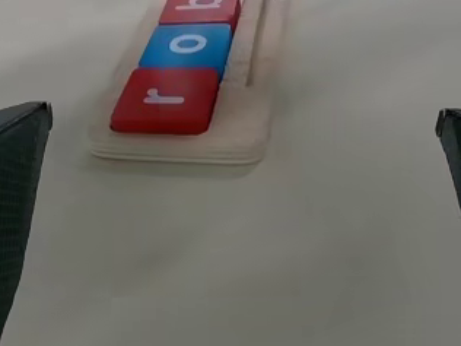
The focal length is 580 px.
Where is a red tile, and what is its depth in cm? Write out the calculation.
Position in the image: (165, 101)
Edges: (118, 102), (213, 102)
Size in pixels = 213 - 118 = 95 px
True size: about 3.6 cm
Depth = focal length * true size / size in pixels = 580 * 3.6 / 95 = 22.0 cm
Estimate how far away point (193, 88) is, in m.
0.21
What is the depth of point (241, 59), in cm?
23.6
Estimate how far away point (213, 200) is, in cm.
18.3
